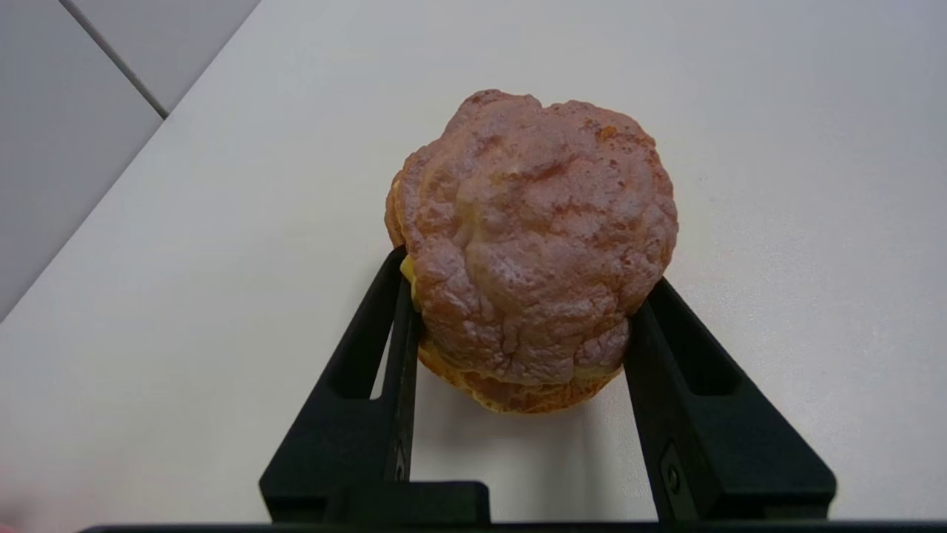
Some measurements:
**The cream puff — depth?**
around 97 millimetres

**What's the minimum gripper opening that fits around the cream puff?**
around 66 millimetres

